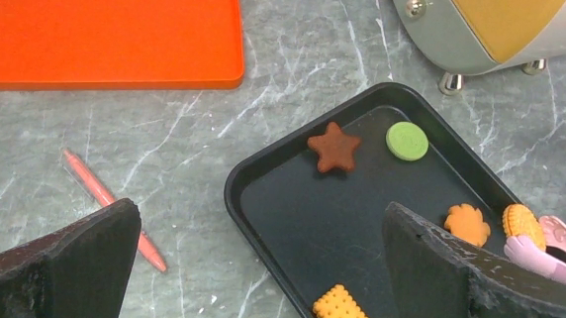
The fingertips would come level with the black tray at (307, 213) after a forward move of 13 cm.
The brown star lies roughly 27 cm from the fingertips.
